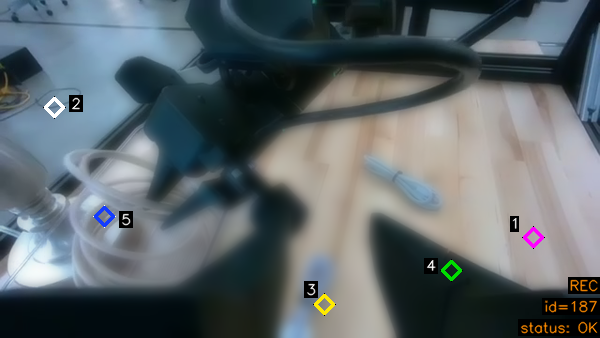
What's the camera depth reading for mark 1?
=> 35.6 cm
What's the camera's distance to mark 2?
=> 244.8 cm
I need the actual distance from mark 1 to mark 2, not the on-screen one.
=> 316.4 cm
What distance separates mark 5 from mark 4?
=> 39.2 cm
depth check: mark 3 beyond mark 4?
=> yes
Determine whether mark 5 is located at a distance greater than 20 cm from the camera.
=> yes
